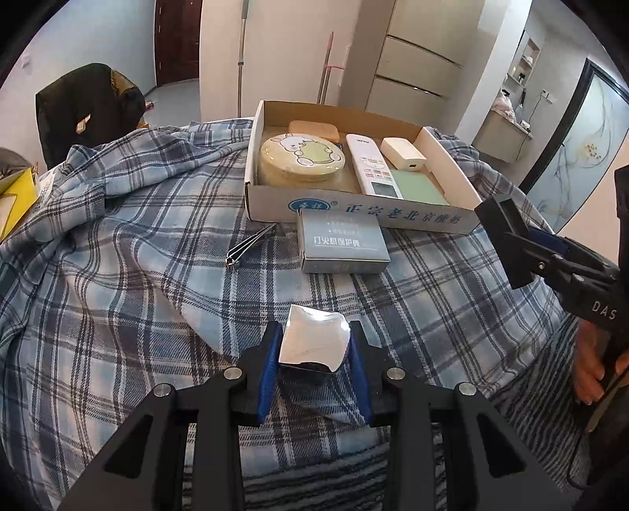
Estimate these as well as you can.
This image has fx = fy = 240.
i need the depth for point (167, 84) Roughly 2569 mm.
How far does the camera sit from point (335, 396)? Roughly 124 mm.
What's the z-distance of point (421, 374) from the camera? Roughly 141 mm.
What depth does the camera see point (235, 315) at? Roughly 145 mm.
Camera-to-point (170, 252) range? Roughly 160 mm.
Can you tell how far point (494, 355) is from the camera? Roughly 154 mm.
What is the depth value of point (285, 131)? Roughly 276 mm.
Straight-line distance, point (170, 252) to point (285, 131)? Roughly 212 mm.
